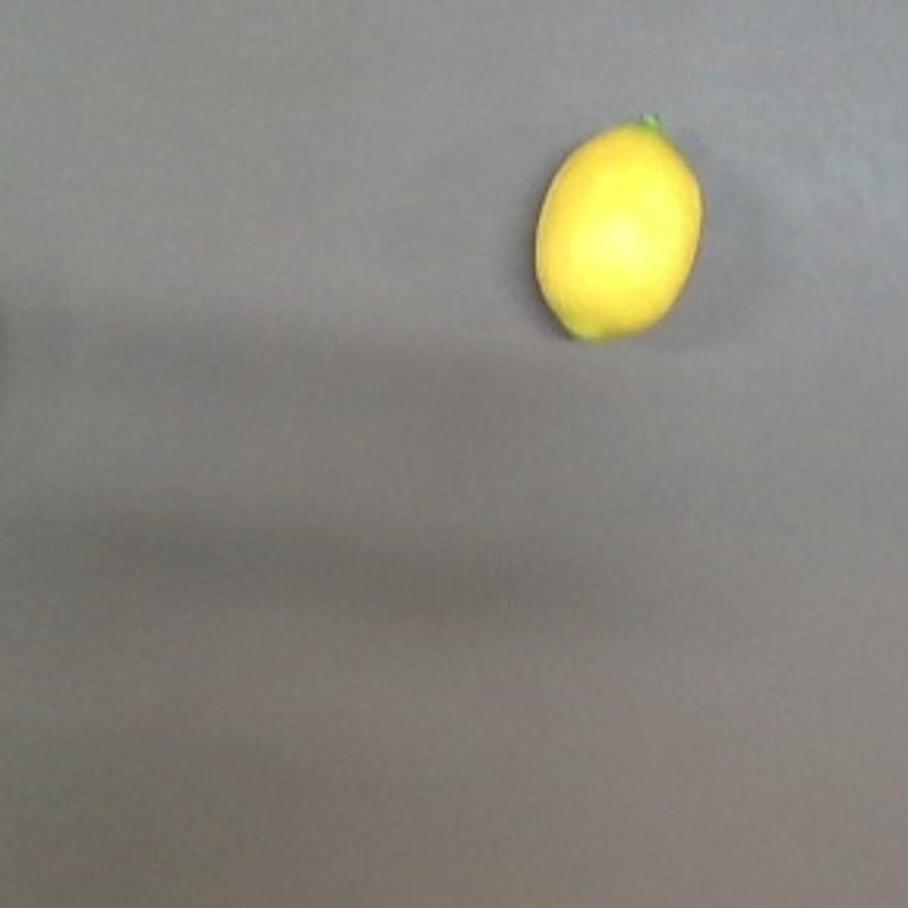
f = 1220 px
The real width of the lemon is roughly 6.5 cm.
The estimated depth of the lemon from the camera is 47.9 cm.
